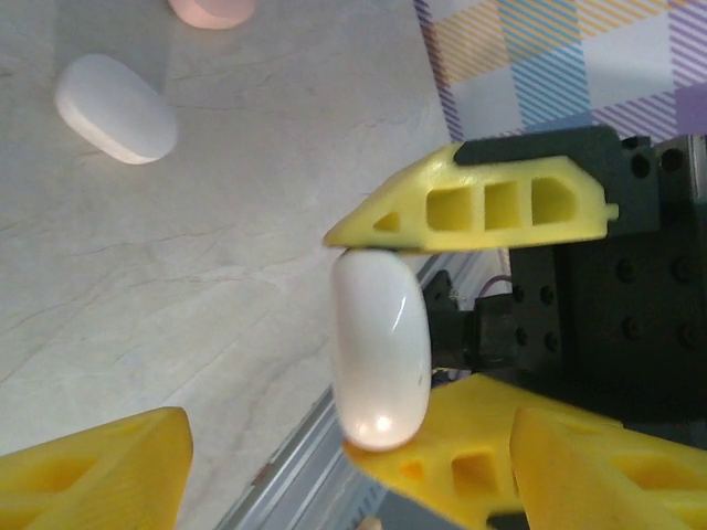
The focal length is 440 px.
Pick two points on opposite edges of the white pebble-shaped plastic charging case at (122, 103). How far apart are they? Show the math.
Real span ~ 4.3 cm
Edges: (92, 142), (142, 79)
Apparent span = sqrt((142 - 92)**2 + (142 - 79)**2) = 80 px
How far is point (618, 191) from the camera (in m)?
0.101
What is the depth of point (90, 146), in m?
0.231
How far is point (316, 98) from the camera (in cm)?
38.1
